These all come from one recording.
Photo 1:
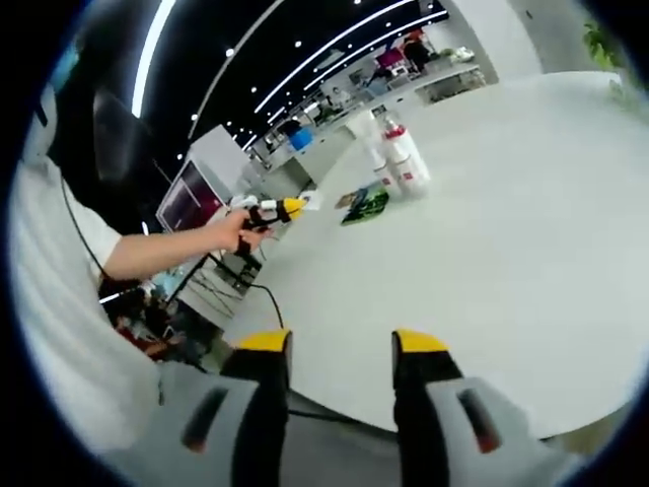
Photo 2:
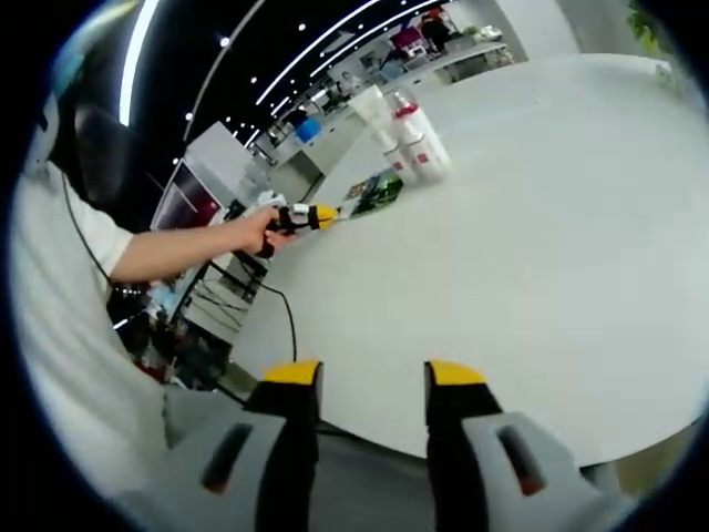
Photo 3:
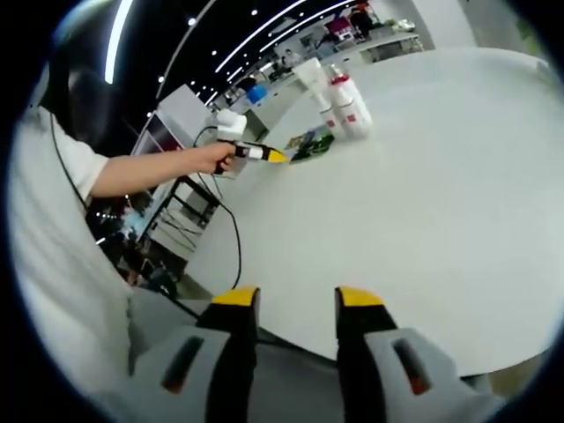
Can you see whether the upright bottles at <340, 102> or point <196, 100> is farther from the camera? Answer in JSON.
{"result": "point <196, 100>"}

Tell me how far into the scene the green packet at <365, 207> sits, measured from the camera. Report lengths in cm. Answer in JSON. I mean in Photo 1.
{"result_cm": 47.3}

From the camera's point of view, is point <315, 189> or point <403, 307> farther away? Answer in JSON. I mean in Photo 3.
{"result": "point <315, 189>"}

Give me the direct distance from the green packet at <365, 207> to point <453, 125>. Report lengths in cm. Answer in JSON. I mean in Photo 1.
{"result_cm": 40.9}

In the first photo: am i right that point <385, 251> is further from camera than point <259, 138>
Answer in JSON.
{"result": false}

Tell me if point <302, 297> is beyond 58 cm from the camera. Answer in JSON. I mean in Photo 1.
{"result": false}

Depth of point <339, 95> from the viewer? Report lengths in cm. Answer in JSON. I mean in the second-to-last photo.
{"result_cm": 427.5}

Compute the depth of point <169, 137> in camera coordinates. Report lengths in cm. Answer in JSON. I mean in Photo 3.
{"result_cm": 54.2}

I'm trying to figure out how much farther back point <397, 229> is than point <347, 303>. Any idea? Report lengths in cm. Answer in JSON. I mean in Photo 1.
{"result_cm": 5.1}

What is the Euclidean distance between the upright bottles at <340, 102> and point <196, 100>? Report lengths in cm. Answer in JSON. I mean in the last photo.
{"result_cm": 498.0}

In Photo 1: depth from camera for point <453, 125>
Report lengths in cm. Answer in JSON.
{"result_cm": 52.2}

